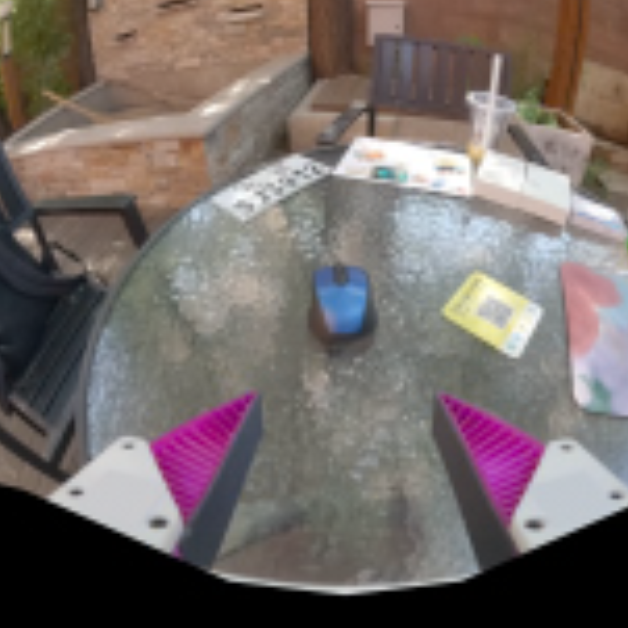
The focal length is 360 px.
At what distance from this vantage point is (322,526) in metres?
0.228

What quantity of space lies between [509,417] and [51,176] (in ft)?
8.782

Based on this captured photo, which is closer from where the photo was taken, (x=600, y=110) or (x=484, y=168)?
(x=484, y=168)

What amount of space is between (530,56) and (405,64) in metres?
2.494

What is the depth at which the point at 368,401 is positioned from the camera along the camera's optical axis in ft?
0.959

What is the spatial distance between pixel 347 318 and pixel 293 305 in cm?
6.9

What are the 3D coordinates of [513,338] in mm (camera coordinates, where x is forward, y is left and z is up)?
(315, -191, -29)

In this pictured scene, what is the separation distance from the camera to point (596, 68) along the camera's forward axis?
185.4 centimetres

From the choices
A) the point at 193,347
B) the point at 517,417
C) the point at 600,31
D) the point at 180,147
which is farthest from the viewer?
the point at 600,31

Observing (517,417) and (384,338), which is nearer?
(517,417)

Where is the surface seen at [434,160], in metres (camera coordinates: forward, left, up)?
(0.546, -0.200, 0.255)

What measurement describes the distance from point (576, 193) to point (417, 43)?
80.9cm

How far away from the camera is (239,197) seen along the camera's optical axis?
49.1 cm

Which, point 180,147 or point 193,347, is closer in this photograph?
point 193,347

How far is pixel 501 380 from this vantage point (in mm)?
289

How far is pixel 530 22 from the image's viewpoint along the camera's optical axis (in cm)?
193.3

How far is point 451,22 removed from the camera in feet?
7.180

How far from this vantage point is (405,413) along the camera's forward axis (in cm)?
28.2

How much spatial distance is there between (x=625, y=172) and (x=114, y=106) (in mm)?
5298

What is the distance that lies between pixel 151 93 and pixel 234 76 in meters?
1.056

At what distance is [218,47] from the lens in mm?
2621

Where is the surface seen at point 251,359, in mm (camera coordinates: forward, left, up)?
(326, 57, -42)

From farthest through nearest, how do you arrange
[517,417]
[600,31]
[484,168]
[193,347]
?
[600,31] → [484,168] → [193,347] → [517,417]
